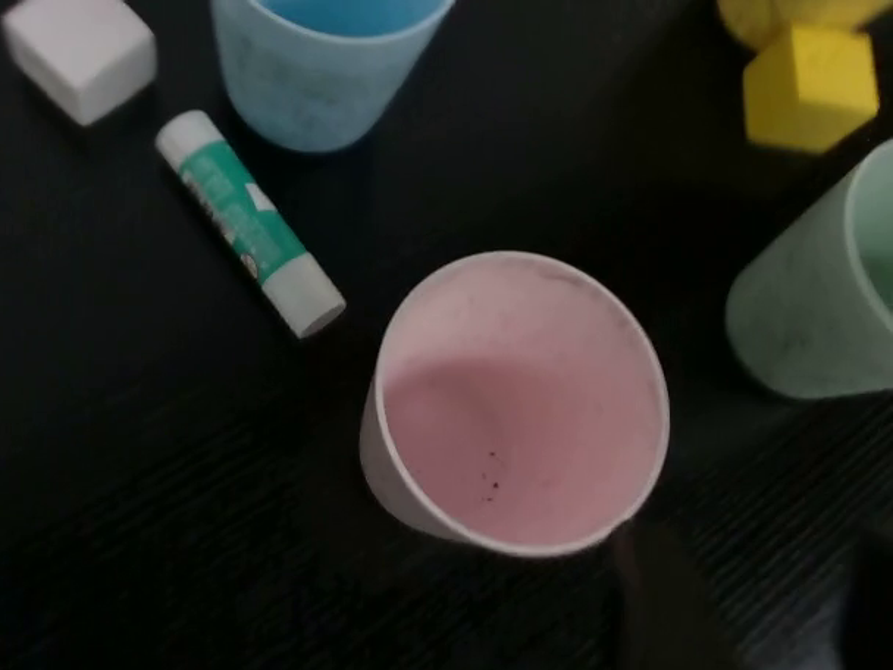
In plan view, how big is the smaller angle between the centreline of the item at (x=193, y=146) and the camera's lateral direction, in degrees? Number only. 52
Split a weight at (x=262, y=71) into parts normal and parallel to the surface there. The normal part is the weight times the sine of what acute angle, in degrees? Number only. 8
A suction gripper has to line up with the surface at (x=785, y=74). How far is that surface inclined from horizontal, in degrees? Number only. 85
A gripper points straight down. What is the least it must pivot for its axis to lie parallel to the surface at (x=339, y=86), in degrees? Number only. 9
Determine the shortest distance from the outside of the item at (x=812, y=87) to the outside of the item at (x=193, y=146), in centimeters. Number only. 20.1
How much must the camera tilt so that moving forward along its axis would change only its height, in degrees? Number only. 25
